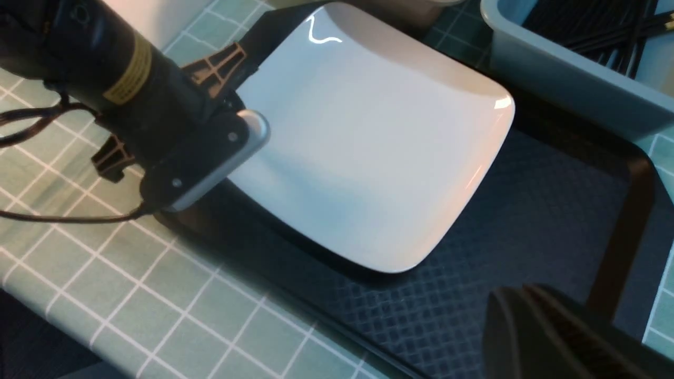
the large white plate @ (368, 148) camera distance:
18 inches
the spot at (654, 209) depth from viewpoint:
17 inches
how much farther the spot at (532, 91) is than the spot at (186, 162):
8 inches
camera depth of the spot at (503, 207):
18 inches
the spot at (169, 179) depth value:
12 inches
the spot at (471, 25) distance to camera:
22 inches
